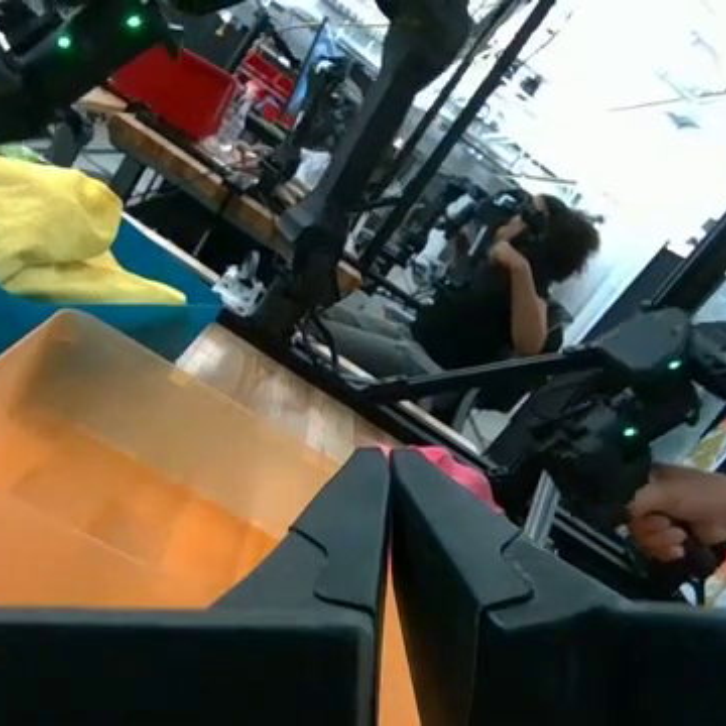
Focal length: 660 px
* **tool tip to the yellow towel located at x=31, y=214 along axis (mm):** 341
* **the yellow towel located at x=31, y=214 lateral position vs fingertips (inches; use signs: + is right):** -8.3
